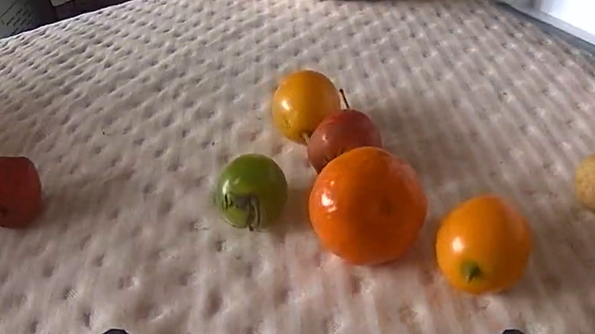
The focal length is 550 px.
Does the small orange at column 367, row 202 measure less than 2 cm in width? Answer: No
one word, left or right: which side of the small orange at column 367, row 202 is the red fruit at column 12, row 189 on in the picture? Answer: Left
